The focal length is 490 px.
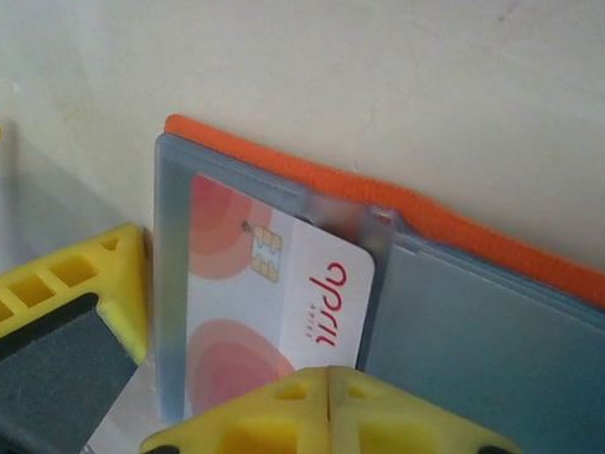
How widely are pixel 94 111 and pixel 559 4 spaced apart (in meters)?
0.14

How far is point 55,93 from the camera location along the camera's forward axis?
0.18 m

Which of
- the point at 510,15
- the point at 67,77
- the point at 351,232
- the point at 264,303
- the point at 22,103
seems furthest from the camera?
the point at 22,103

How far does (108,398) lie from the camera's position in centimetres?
14.5

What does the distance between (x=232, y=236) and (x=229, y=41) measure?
4.7 cm

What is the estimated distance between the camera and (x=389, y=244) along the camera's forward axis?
0.306 ft

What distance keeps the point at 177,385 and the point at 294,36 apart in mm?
115

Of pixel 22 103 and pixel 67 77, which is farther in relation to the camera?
pixel 22 103

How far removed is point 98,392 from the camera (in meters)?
0.14

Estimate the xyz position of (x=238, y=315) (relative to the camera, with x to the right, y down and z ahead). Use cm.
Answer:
(-1.6, 2.3, 12.8)

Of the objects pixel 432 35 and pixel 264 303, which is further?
pixel 264 303

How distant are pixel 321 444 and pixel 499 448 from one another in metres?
0.02

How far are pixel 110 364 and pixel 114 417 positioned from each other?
0.10 metres

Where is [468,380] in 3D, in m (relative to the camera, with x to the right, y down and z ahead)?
(0.031, 0.028, 0.090)

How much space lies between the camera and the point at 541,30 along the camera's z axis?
71 mm

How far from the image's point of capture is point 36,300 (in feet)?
0.43

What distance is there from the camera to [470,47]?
0.08m

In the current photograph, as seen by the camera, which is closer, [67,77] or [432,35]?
[432,35]

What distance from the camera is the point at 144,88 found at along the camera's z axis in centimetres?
14.2

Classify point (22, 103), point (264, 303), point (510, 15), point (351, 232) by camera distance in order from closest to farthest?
point (510, 15), point (351, 232), point (264, 303), point (22, 103)

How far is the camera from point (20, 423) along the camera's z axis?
0.12m

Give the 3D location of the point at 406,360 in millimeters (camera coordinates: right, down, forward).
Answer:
(21, 27, 97)

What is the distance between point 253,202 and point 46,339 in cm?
5.8
